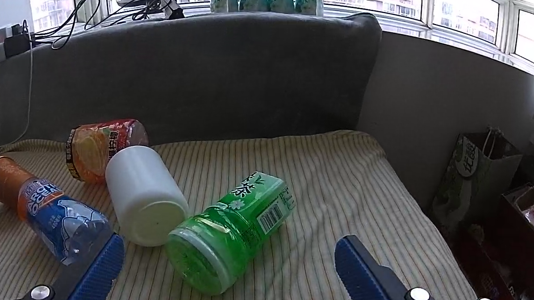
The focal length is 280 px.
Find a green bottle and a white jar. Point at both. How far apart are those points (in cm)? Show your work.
Green bottle: pixel (211, 247), depth ~ 18.9 cm
White jar: pixel (149, 203), depth ~ 23.4 cm
Difference across the image ~ 6.2 cm
Depth difference = 23.4 - 18.9 = 4.5 cm
Distance = sqrt(difference across the image**2 + depth difference**2) = sqrt(6.2**2 + 4.5**2) = 7.7 cm
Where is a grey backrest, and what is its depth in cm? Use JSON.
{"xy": [234, 74], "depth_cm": 42.5}
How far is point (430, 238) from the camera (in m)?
0.231
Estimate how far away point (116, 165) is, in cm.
27.9
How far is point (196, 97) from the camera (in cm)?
44.4
